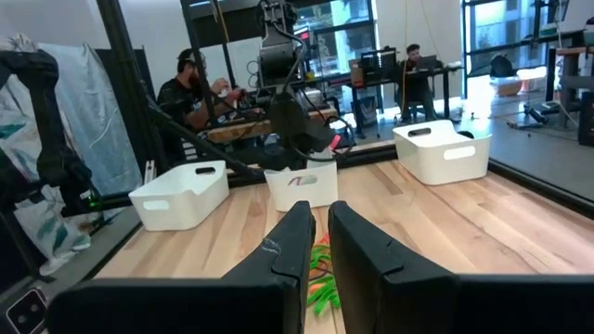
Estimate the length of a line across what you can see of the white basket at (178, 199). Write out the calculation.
Physical size ≈ 19.4 cm
Opposite edges: (141, 219), (226, 175)
Apparent size = sqrt((226 - 141)^2 + (219 - 175)^2) = 96 px
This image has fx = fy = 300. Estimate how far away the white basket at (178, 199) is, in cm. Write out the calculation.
Distance = focal length * physical size / apparent size = 300 * 19.4 / 96 = 60.6 cm
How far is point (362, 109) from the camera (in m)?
3.713
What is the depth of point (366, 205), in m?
0.552
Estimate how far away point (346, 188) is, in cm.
64.5
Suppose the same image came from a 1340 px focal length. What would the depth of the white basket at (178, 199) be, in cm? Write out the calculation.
Distance = focal length * physical size / apparent size = 1340 * 19.4 / 96 = 270.8 cm
